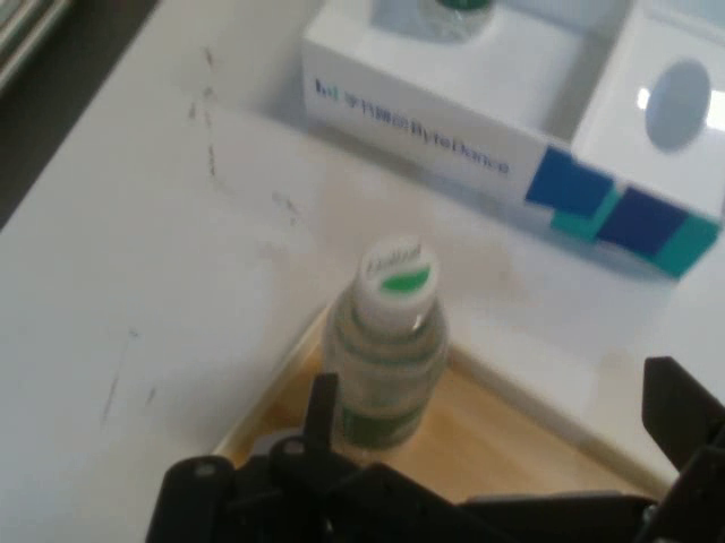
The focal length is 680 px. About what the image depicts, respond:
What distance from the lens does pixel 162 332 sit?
0.45m

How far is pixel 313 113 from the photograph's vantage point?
0.53m

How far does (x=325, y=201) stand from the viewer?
50.5 centimetres

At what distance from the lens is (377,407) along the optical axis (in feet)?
1.05

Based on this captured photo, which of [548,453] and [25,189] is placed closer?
[548,453]

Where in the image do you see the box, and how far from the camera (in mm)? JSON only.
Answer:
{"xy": [453, 126], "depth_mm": 472}

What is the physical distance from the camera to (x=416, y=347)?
288mm

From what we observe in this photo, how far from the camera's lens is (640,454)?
0.43 metres

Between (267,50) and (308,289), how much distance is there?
0.22 metres

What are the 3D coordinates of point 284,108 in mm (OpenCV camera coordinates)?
(-62, -129, 544)

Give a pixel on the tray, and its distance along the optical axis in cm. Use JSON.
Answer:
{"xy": [499, 442], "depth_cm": 42.8}

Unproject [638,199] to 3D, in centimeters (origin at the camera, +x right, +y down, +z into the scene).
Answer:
(17.3, -4.5, 43.4)

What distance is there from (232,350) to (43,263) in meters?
0.14

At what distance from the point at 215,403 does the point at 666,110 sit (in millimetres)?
360

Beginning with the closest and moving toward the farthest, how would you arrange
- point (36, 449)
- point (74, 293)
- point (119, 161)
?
1. point (36, 449)
2. point (74, 293)
3. point (119, 161)

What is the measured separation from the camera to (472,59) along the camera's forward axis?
0.57 meters

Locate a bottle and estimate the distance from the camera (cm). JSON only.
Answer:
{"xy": [389, 352], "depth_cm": 28.4}

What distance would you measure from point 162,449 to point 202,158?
218 mm

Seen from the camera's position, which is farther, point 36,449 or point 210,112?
point 210,112

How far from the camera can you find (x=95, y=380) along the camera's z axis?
43.2 centimetres
